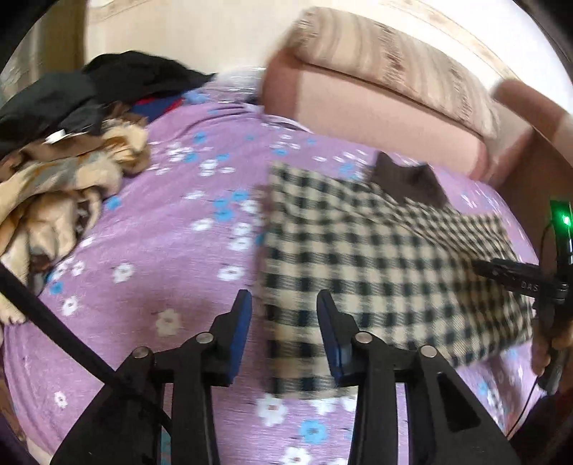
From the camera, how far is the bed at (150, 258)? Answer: about 20.6 cm
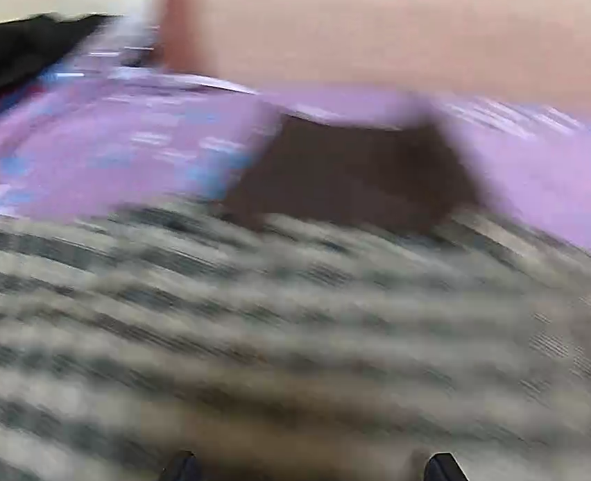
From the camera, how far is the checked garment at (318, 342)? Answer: about 17.7 cm
